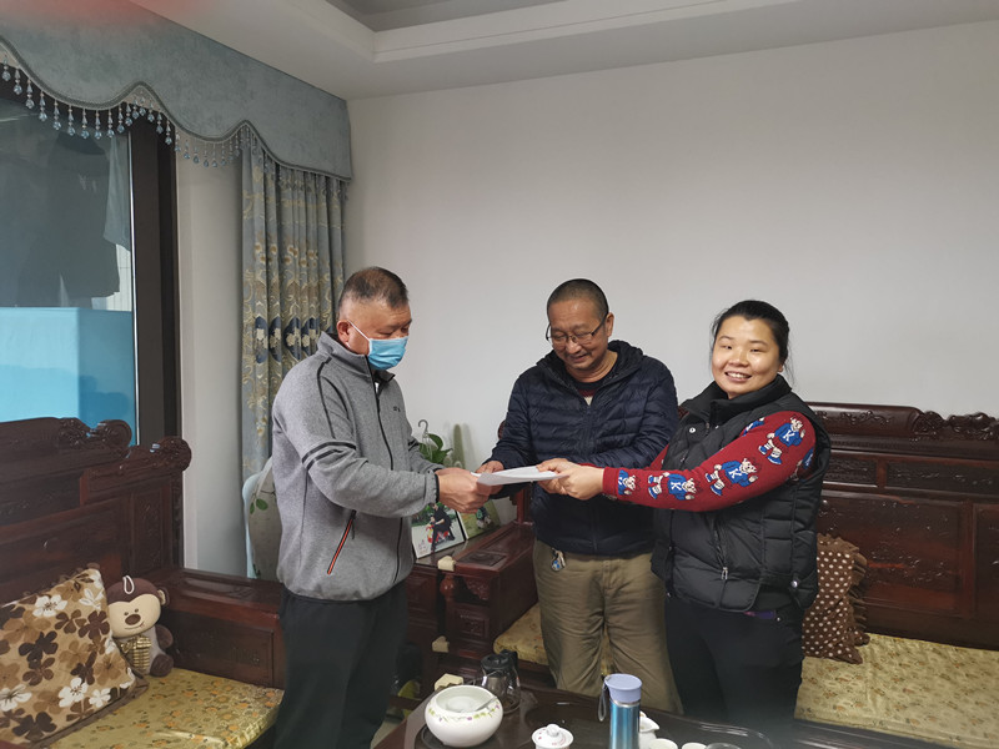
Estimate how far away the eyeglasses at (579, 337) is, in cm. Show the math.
Edges: (545, 333), (604, 326)
Real size ≈ 15.2 cm
Apparent size = √((604 − 545)² + (333 − 326)²) = 59 px
Focal length ≈ 780 px
Distance from the camera = focal length × real size / apparent size = 780 × 15.2 / 59 = 200.9 cm
